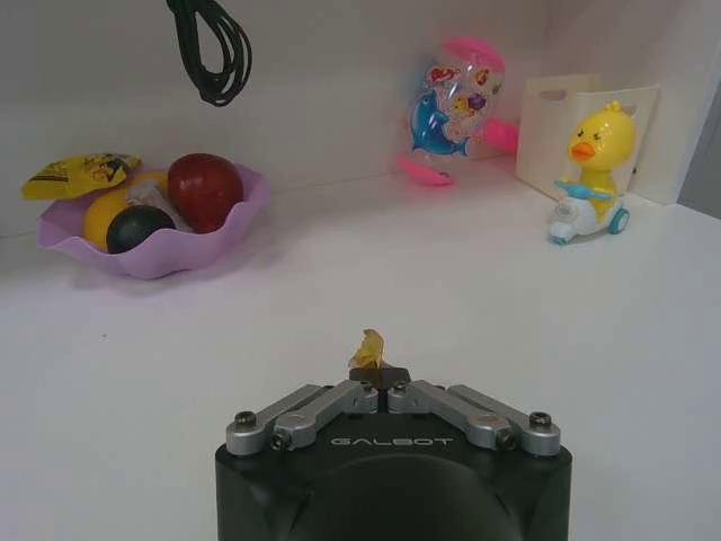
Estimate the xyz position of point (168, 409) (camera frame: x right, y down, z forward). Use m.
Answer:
(-0.117, 0.085, 0.276)

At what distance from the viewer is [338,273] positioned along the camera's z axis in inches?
15.87

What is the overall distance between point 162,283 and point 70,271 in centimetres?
10.9

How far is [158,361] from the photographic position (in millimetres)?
314

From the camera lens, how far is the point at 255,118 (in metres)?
0.53

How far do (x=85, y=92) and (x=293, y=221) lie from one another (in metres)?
0.26

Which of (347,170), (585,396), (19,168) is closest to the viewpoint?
(585,396)

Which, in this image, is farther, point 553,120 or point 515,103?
point 515,103

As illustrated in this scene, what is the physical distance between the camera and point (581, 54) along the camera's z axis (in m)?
0.55

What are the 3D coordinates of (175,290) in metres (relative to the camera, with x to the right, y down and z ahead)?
(-0.160, 0.014, 0.391)

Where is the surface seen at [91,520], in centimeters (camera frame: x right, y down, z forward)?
(-13.1, 12.3, 21.8)

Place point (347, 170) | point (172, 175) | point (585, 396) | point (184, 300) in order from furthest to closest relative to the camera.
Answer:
1. point (347, 170)
2. point (172, 175)
3. point (184, 300)
4. point (585, 396)

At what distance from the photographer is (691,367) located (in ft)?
0.91

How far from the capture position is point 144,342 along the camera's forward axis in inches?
13.13

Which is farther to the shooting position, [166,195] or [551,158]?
[551,158]

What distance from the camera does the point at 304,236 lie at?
469 millimetres

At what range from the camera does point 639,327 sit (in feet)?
1.03

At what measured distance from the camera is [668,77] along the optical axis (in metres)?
0.46

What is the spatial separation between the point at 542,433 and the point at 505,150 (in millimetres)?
582

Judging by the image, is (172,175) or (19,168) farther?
(19,168)

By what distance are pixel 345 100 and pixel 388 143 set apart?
84 millimetres

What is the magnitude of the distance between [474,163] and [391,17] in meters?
0.23

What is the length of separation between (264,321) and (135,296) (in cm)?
12.8
